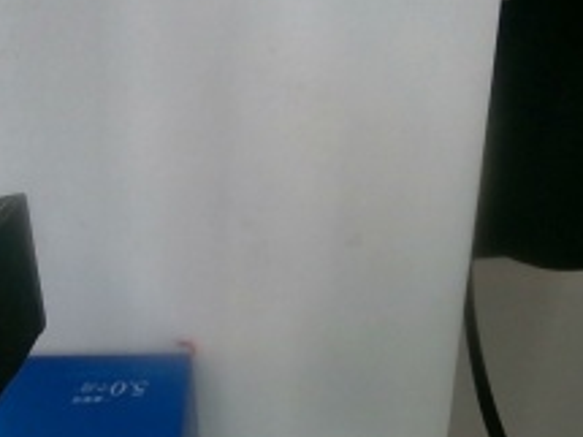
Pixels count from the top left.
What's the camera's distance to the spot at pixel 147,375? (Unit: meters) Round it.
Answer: 0.29
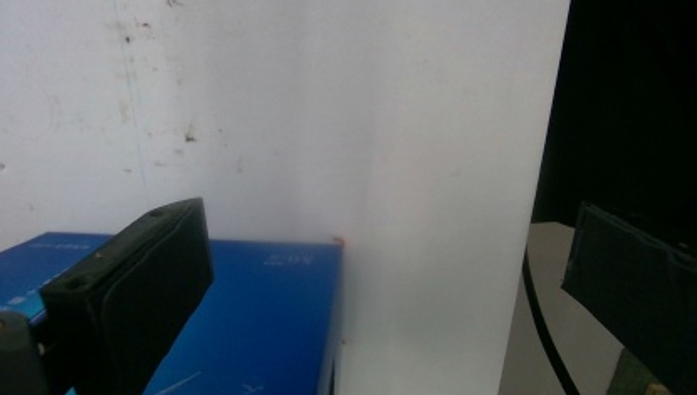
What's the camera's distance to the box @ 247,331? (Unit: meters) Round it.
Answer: 0.19
